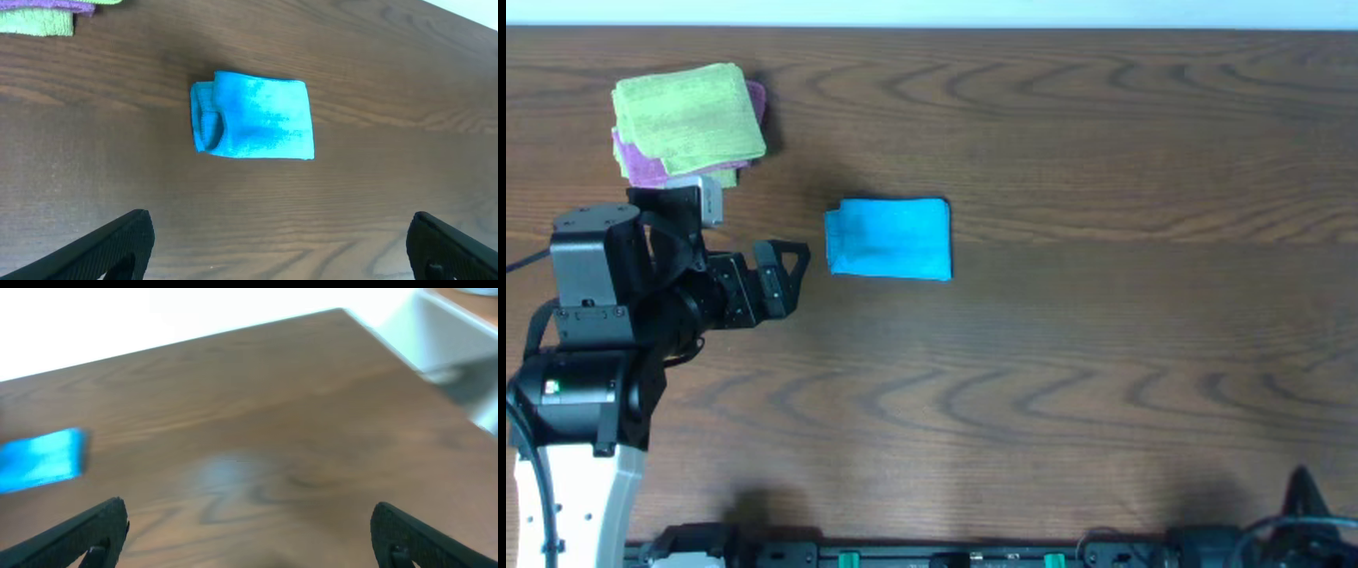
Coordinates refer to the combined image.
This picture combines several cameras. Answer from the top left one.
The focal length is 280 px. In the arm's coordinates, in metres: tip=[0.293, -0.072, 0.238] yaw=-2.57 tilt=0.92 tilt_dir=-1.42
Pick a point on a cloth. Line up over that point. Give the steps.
Cloth: at (254, 115)
Spot straight below the gripper: (167, 226)
Gap right in the picture ≈ 0.079 m
Gap up in the picture ≈ 0.129 m
Picture right, in the arm's axes = (cos(yaw), sin(yaw)) = (cos(-2.57), sin(-2.57)) = (-0.841, -0.541)
Picture up, in the arm's axes = (-sin(yaw), cos(yaw)) = (0.541, -0.841)
Move = gap right × picture right + gap up × picture up = 0.079 × (-0.841, -0.541) + 0.129 × (0.541, -0.841) = (0.003, -0.151) m
Target = tip + move = (0.293, -0.072) + (0.003, -0.151) = (0.296, -0.223) m
Distance to move = √(0.003² + (-0.151)²) = 0.151 m
Lined up before moving (within 0.02 m)? 0.151 ≥ 0.02, so no
